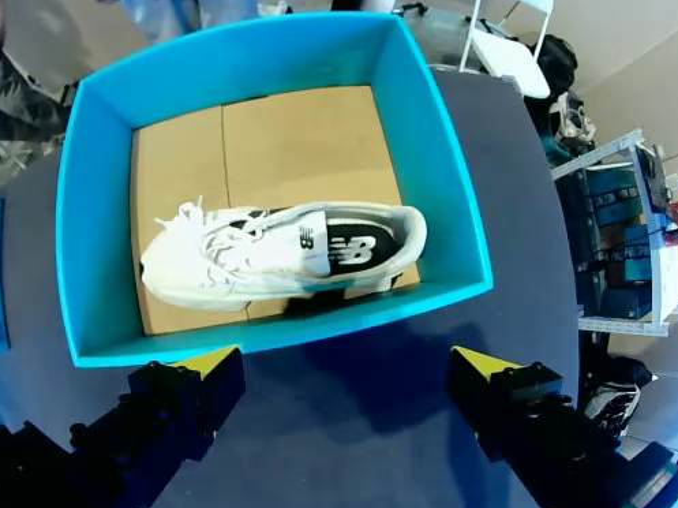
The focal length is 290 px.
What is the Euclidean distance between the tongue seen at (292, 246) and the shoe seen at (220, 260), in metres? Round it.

0.07

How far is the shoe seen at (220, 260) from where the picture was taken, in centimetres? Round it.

23

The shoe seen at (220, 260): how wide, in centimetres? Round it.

8

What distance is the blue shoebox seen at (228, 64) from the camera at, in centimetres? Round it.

26

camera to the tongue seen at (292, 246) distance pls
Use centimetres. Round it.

23

